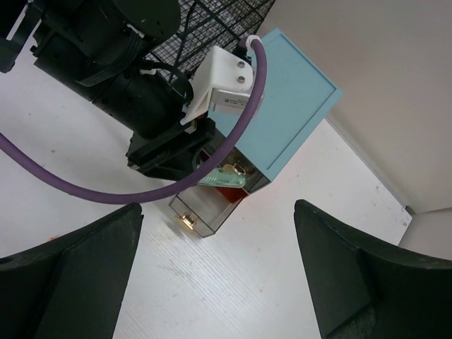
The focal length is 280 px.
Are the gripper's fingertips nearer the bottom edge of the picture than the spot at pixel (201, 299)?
No.
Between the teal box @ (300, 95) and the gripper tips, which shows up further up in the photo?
The teal box @ (300, 95).
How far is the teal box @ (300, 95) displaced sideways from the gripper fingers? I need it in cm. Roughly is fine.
12 cm to the right.
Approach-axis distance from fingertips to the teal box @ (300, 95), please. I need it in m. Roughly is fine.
0.29 m.
